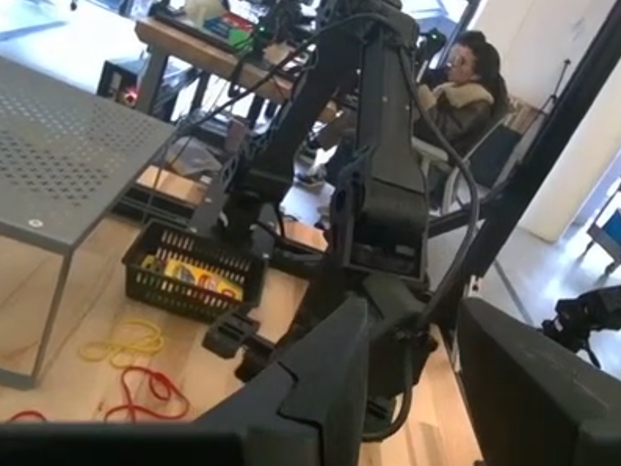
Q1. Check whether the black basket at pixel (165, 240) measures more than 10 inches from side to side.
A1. no

